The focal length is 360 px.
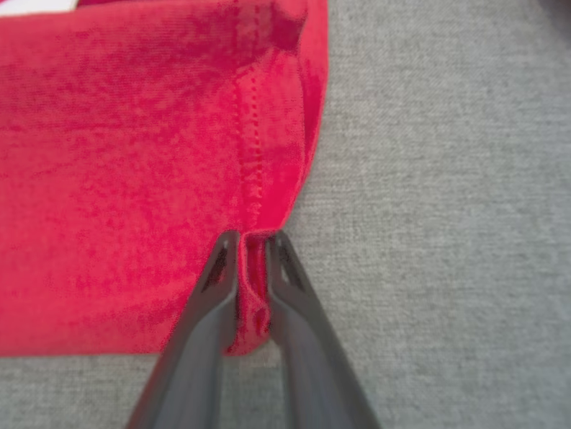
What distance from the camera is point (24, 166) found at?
89 mm

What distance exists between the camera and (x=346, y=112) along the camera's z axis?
10.9cm

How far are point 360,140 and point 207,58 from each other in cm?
4.9

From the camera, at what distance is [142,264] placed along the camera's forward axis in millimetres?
90

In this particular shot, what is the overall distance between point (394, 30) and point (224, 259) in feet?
0.304

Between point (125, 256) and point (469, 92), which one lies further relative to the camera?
point (469, 92)

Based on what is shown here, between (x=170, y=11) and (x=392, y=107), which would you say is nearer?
(x=170, y=11)

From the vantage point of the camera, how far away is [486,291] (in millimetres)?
98

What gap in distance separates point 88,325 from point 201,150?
0.178 feet

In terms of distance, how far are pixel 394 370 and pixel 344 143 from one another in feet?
0.201

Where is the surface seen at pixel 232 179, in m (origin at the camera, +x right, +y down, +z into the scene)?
(-0.014, -0.009, 0.096)

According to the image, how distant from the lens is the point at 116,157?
93 mm

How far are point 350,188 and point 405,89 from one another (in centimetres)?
3.8

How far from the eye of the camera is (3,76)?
0.276 ft

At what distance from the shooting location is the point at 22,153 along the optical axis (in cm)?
8.9

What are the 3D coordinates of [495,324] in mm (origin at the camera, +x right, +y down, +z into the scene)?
(53, 28, 96)

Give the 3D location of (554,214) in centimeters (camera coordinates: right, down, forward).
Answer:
(7.3, 0.0, 10.5)

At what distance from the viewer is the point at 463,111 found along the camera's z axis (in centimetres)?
11.2

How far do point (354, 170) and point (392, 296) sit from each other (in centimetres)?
3.5

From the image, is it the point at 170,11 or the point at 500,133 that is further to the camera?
the point at 500,133

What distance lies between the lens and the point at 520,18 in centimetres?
12.5
